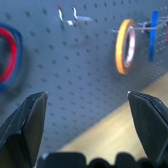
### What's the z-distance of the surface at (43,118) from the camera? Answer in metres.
Approx. 0.094 metres

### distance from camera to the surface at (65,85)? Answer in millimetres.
Approx. 279 millimetres

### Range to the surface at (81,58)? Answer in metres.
Approx. 0.283 metres

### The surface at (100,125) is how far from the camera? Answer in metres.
Approx. 0.387 metres

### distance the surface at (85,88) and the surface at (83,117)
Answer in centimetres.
Approx. 8.6 centimetres

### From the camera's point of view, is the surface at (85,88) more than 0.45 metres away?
No

